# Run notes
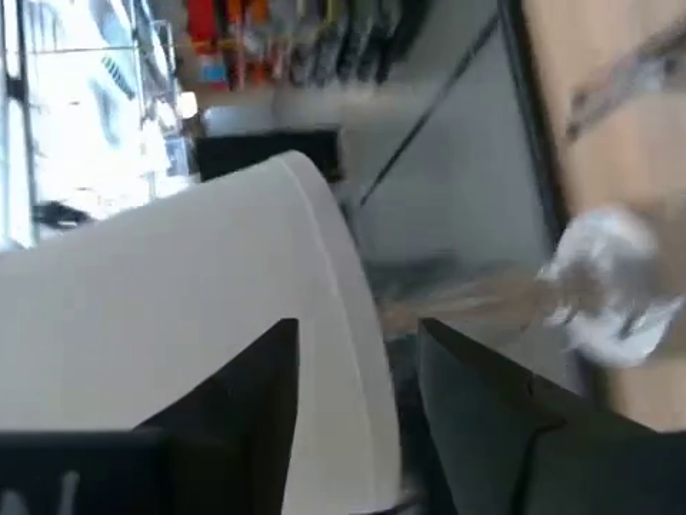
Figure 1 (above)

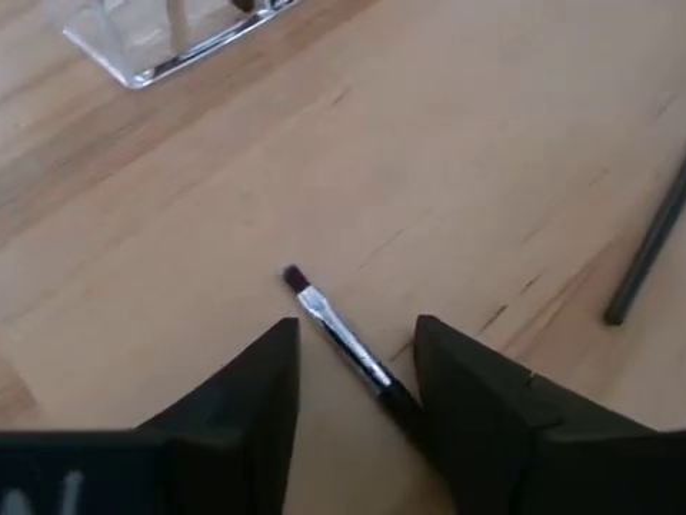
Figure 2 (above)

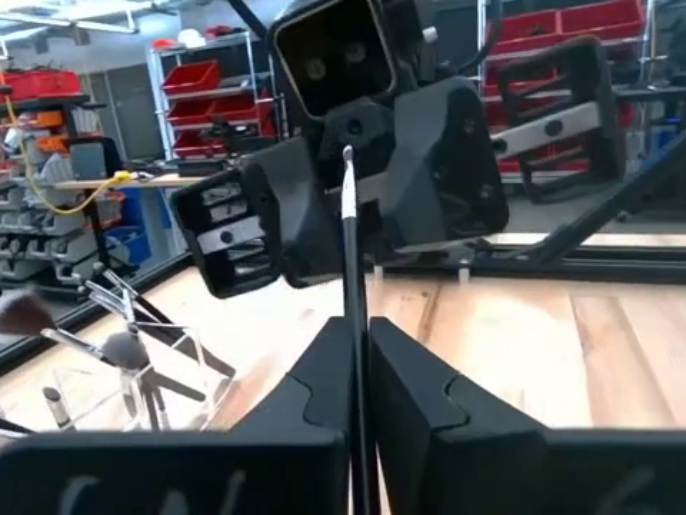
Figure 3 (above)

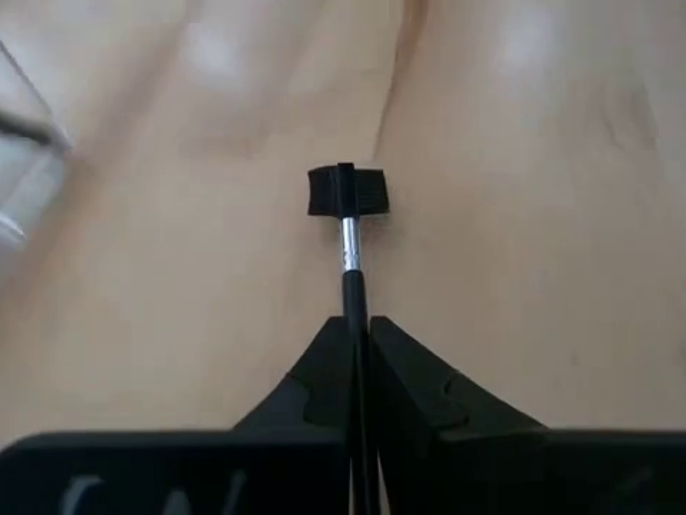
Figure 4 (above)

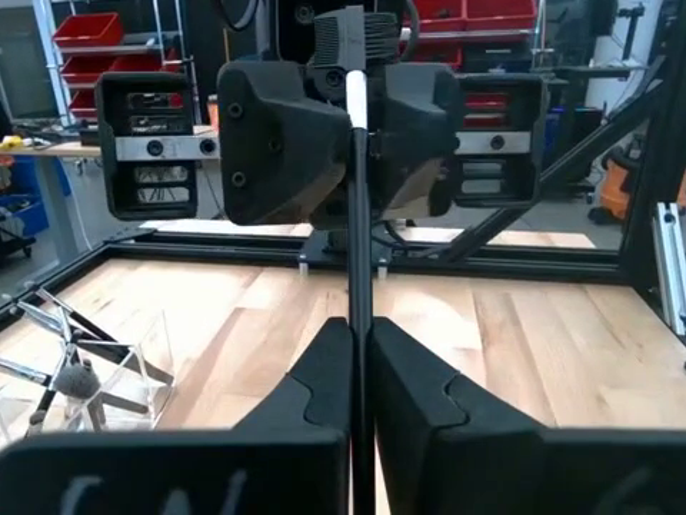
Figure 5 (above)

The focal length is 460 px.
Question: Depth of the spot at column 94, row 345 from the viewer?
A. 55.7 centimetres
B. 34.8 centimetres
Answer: B

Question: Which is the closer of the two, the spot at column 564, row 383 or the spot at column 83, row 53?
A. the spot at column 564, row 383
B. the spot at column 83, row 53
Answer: A

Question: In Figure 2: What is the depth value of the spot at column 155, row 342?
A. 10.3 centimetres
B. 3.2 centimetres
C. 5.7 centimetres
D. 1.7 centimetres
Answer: A

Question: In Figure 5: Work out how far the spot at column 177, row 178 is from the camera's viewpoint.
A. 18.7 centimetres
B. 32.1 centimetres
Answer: A

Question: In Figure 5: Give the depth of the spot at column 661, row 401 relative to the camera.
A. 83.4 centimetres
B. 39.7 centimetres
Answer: B

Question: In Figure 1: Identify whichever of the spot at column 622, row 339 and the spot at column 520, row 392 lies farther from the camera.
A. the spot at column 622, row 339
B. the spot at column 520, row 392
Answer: A

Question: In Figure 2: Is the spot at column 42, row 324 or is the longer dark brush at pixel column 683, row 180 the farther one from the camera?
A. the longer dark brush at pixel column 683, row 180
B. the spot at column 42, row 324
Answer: A

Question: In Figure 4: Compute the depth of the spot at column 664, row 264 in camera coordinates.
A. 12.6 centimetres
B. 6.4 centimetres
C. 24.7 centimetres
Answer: A

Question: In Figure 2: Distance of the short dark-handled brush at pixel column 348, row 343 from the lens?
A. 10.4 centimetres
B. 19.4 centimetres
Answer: A

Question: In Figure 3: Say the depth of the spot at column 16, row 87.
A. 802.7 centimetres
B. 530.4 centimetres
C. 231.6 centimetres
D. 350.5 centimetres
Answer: C

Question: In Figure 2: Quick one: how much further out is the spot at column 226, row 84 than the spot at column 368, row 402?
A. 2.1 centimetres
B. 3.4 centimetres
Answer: B

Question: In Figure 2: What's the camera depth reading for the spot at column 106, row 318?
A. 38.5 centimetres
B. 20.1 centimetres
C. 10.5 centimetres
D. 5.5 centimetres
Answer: C

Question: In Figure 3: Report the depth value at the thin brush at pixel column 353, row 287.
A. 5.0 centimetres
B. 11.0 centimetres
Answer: B

